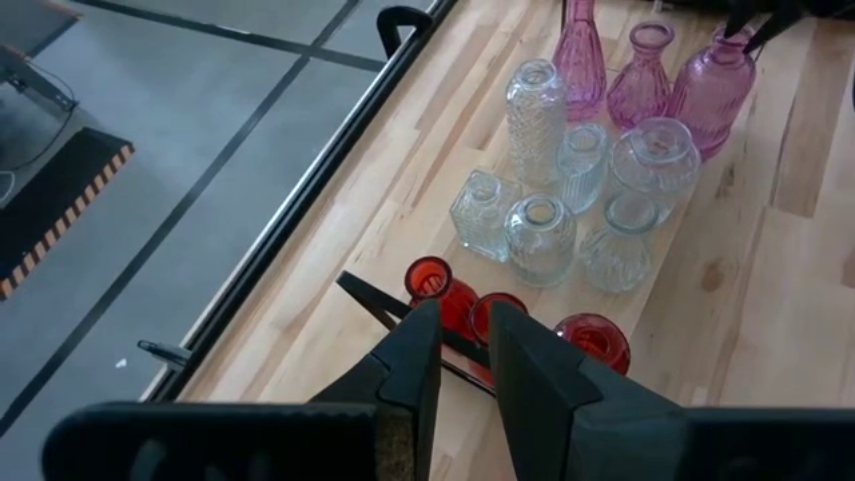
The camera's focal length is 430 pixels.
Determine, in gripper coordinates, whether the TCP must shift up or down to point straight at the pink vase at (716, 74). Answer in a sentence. Move up.
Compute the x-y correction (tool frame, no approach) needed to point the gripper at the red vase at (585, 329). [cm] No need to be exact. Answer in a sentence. Shift 9 cm right and 9 cm down.
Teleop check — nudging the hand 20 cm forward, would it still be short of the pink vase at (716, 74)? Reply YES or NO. YES
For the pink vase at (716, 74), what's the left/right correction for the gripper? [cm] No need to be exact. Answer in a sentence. My estimate is 24 cm right.
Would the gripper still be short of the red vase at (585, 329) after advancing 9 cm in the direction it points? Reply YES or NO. YES
